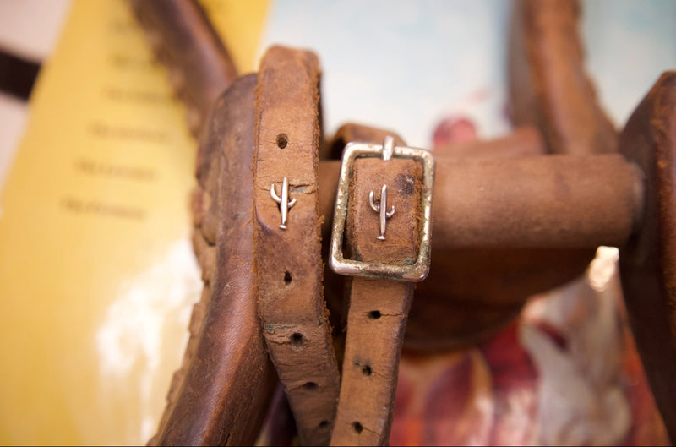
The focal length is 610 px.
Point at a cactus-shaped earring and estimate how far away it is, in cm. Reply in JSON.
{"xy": [282, 201], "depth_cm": 17.5}
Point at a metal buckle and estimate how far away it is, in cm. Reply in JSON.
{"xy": [342, 214], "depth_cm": 18.3}
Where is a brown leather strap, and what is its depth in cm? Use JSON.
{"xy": [291, 242], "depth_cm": 17.6}
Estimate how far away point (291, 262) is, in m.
0.176
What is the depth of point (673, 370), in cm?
20.2
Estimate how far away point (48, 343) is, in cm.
25.7
